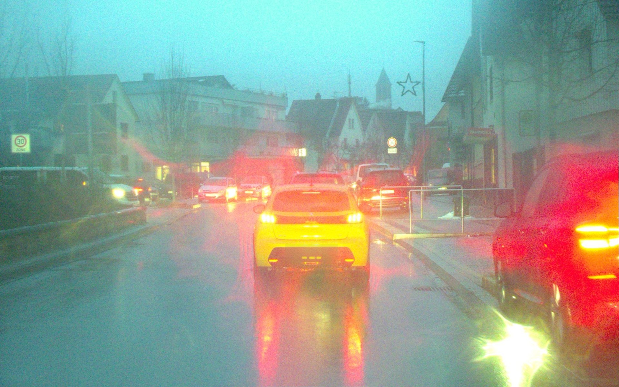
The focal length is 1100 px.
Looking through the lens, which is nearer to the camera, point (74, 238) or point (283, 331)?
point (283, 331)

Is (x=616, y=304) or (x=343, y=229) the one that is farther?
(x=343, y=229)

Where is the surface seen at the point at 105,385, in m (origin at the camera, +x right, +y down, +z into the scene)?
(-1.46, 1.41, 8.00)

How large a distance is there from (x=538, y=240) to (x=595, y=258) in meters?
1.71

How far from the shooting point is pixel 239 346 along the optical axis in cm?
983

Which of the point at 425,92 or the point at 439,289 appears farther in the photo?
the point at 425,92

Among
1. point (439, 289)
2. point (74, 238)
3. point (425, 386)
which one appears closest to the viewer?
point (425, 386)

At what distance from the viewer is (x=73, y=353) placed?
945 cm

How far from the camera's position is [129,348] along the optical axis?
9.75m

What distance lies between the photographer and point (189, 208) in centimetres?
5367

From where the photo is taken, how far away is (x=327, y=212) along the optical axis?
15.4m

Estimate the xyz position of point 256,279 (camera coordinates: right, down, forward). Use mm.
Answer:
(-719, 1252, 15430)

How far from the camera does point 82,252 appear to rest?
70.8 ft

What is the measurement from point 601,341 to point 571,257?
804 mm

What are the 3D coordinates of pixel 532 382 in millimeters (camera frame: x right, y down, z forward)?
(1675, 1427, 8229)

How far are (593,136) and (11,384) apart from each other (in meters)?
23.1

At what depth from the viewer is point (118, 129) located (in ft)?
125

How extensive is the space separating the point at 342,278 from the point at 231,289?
154 cm

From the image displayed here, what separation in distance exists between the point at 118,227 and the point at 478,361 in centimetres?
2044

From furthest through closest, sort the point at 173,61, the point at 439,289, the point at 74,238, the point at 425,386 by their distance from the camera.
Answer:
the point at 173,61 → the point at 74,238 → the point at 439,289 → the point at 425,386

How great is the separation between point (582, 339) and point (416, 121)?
6010 centimetres

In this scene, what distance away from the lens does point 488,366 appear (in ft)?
29.5

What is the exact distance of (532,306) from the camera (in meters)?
11.7
